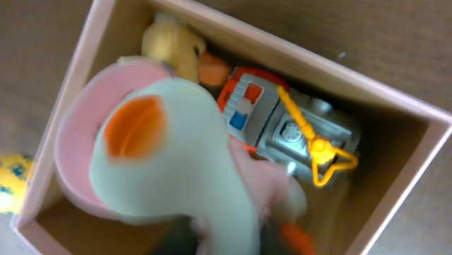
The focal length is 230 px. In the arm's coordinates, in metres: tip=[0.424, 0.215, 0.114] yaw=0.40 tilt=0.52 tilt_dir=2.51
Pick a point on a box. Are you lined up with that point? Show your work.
Box: at (407, 127)
Spot straight below the gripper: (261, 166)
Gap right in the image: about 0.081 m
Gap up in the image: about 0.035 m
Image right, in the arm's axes = (cos(yaw), sin(yaw)) = (cos(0.40), sin(0.40)) = (0.921, 0.389)
Image up, in the arm's axes = (-sin(yaw), cos(yaw)) = (-0.389, 0.921)
Move = gap right * image right + gap up * image up = 0.081 * (0.921, 0.389) + 0.035 * (-0.389, 0.921) = (0.061, 0.064) m
New position = tip + move = (0.424, 0.215) + (0.061, 0.064) = (0.485, 0.279) m
Length of the move = sqrt(0.061^2 + 0.064^2) = 0.088 m
Lined up (within 0.02 m)? 0.088 >= 0.02, so no
